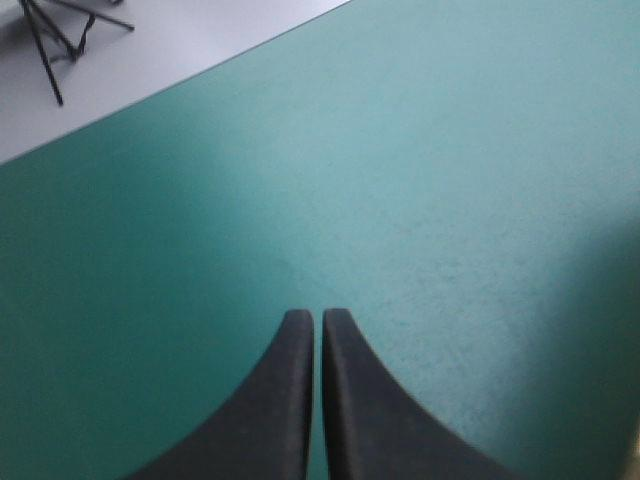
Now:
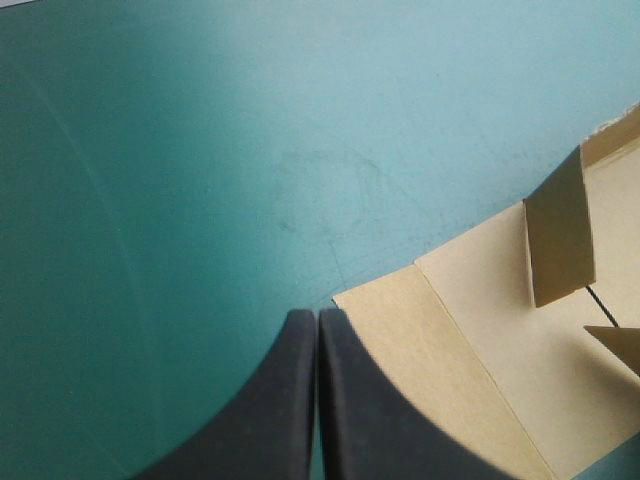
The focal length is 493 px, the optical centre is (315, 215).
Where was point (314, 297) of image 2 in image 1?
hidden
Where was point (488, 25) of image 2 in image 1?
[371, 111]
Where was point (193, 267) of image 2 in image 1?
[125, 414]
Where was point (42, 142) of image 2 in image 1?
out of view
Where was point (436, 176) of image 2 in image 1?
[345, 268]
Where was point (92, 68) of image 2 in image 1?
[20, 238]
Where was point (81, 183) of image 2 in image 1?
[17, 352]
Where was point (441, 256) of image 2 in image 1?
hidden
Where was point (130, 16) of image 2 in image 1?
[50, 182]
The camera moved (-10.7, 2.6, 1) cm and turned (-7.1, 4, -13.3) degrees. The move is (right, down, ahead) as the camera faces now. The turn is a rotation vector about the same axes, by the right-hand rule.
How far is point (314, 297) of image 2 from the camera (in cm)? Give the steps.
Match in image 1: hidden, so can't triangulate
Depth by eye ~ 37.0 cm
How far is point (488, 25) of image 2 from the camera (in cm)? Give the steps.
Match in image 1: (371, 111)
Lens distortion: small
Without the rotation = (371, 111) rotated by (7.1, -4, 13.3) degrees = (368, 59)
Shift in x = 368 - 488 = -120 px
Pixels from centre = 368 - 315 = 53 px
Depth = (focal length * move right - pixels from centre * move ahead) / shift = (493 * (-10.7) - 53 * 1) / (-120) = (-5275.1 - 53) / (-120) = -5328.1 / (-120) = 44.4 cm
